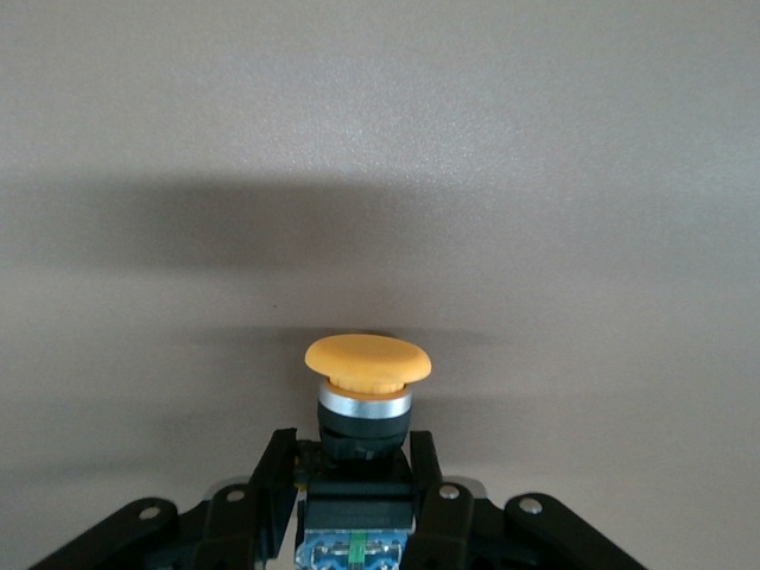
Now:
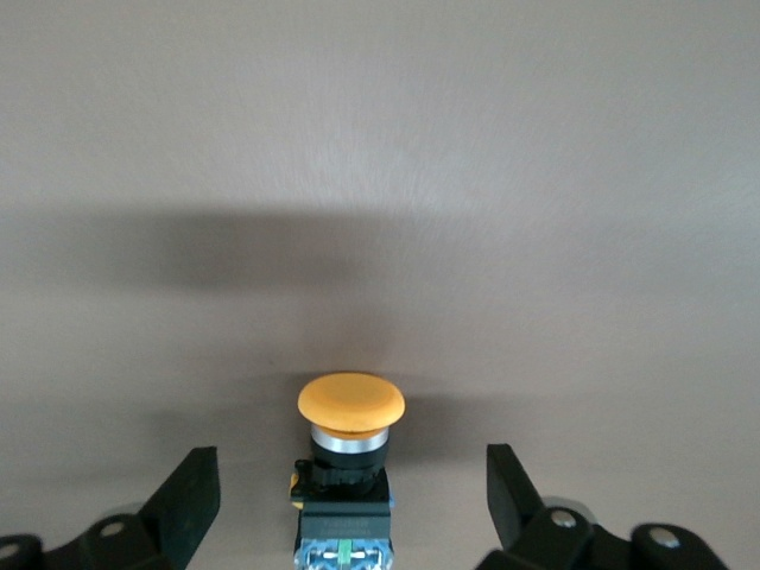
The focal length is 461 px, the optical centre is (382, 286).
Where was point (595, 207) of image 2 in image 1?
[645, 132]
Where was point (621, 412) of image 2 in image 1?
[663, 368]
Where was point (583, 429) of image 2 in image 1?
[620, 385]
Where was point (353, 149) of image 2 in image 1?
[368, 57]
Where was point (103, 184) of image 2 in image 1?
[80, 96]
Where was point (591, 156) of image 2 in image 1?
[644, 70]
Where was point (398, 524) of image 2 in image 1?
hidden
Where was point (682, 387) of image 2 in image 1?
[732, 341]
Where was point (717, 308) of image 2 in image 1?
out of view
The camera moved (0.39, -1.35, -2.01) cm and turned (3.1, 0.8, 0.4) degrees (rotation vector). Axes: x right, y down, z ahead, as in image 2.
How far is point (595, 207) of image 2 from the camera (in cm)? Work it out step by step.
Same point in image 1: (645, 132)
Lens distortion: small
Corrected for the turn = (645, 132) rotated by (-3.1, -0.8, -0.4) degrees = (631, 159)
Parallax in y = 159 - 207 = -48 px
Pixels from centre = 159 - 286 = -127 px
Depth = (focal length * move down - pixels from centre * move ahead) / parallax = (461 * (-1.35) - (-127) * (-2.01)) / (-48) = (-622.35 - 255.27) / (-48) = -877.62 / (-48) = 18.3 cm
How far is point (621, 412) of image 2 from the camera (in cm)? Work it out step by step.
Same point in image 1: (663, 368)
Lens distortion: small
Corrected for the turn = (663, 368) rotated by (-3.1, -0.8, -0.4) degrees = (658, 391)
Parallax in x = 658 - 621 = 37 px
Pixels from centre = 658 - 382 = 276 px
Depth = (focal length * move right - pixels from centre * move ahead) / parallax = (461 * 0.39 - 276 * (-2.01)) / 37 = (179.79 - (-554.76)) / 37 = 734.55 / 37 = 19.9 cm
